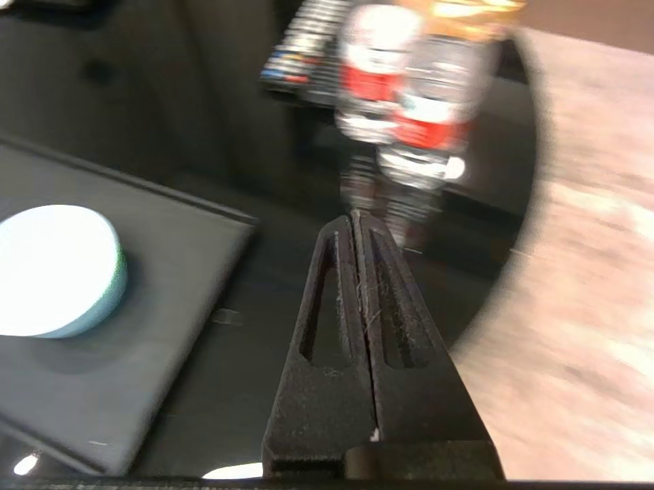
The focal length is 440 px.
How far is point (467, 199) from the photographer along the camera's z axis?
0.445 metres

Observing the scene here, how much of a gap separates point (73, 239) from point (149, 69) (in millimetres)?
298

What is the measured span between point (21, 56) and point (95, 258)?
16.77 inches

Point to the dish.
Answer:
[41, 270]

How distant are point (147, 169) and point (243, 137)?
11.4 centimetres

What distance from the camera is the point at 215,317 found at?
391 mm

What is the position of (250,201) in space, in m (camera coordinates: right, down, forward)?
(-0.081, -0.045, 0.457)

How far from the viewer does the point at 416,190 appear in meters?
0.456

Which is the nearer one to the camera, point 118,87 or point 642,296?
point 118,87

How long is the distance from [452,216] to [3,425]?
1.407 feet

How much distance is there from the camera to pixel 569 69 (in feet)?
3.821

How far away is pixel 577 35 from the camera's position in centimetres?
122.9

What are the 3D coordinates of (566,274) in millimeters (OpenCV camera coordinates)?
(474, 59, 873)

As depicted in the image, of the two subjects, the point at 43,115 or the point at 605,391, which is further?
the point at 605,391

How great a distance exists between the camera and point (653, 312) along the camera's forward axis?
832 mm

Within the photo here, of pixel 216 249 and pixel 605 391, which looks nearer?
pixel 216 249

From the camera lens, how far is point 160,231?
0.434m

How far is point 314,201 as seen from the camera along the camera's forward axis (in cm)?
45.3
